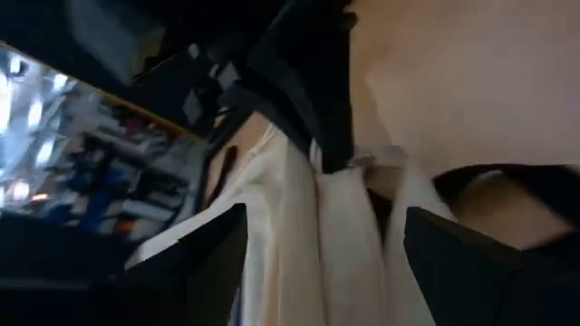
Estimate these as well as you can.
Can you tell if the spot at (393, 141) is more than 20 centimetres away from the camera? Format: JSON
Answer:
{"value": true}
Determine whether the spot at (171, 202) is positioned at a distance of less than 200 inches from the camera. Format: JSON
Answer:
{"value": true}
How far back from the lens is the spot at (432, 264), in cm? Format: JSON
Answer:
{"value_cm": 8}
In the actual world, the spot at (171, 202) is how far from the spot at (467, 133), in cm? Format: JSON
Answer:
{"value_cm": 402}
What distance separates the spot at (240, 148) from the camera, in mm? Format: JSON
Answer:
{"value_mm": 616}
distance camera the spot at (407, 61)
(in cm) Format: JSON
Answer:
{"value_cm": 32}
